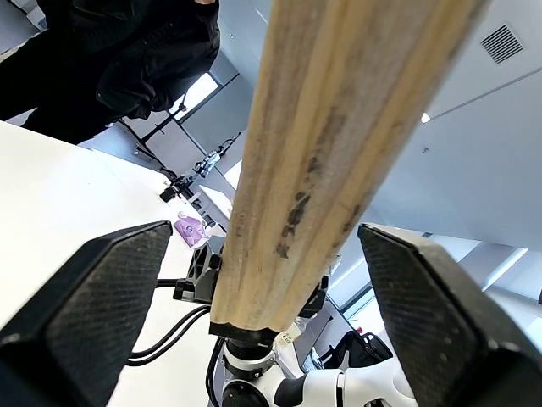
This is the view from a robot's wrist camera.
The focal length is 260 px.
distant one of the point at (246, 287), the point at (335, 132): The point at (246, 287)
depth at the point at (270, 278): 10 cm
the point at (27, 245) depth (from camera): 37 cm
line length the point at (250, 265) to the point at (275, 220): 3 cm
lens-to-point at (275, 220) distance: 8 cm
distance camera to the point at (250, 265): 10 cm
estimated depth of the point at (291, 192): 8 cm
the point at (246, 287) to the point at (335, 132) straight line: 7 cm
